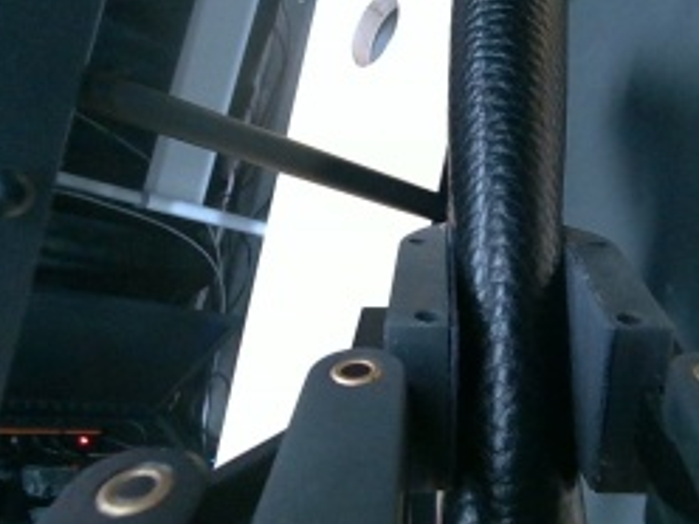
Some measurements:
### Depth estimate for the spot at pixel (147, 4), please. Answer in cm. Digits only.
150.7

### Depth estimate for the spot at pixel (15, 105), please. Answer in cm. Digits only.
15.1

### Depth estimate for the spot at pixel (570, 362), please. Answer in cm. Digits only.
8.7

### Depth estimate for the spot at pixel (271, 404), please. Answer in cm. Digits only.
40.3

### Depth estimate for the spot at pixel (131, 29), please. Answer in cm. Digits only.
150.2

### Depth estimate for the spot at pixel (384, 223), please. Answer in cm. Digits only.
34.0

